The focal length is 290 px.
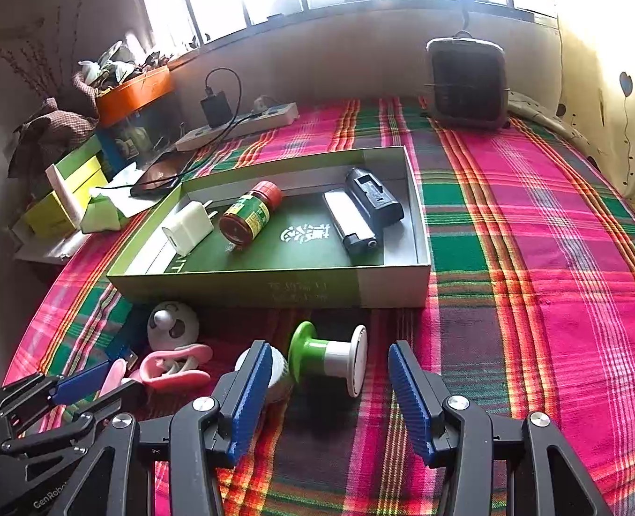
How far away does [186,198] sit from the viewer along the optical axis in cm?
30.1

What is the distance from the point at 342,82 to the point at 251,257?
0.481 meters

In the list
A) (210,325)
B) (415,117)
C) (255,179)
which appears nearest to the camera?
(210,325)

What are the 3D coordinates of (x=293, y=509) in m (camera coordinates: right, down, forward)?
(-0.012, 0.111, 0.092)

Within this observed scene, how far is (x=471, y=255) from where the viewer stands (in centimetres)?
17.5

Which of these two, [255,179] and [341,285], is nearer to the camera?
[341,285]

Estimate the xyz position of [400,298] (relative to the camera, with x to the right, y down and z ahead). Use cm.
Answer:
(4.5, 2.2, 15.3)

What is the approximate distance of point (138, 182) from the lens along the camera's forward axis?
371mm

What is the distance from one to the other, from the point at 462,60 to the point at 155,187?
17.98 inches

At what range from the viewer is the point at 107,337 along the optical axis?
7.71 inches

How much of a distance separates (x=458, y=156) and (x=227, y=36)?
0.584 meters

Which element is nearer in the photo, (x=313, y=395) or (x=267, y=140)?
(x=313, y=395)

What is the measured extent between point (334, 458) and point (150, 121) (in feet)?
2.461

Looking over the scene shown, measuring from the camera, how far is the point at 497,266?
0.163 m

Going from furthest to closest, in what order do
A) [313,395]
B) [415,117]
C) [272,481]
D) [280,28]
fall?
[280,28]
[415,117]
[313,395]
[272,481]

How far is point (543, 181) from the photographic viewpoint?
221mm

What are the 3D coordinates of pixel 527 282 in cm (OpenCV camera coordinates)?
(13.4, 1.4, 14.8)

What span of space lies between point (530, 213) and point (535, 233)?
0.028m

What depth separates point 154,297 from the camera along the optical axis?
0.194m

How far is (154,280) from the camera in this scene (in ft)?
0.584

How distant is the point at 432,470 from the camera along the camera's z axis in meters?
0.092

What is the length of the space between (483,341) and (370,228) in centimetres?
11.2

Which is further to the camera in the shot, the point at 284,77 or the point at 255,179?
the point at 284,77
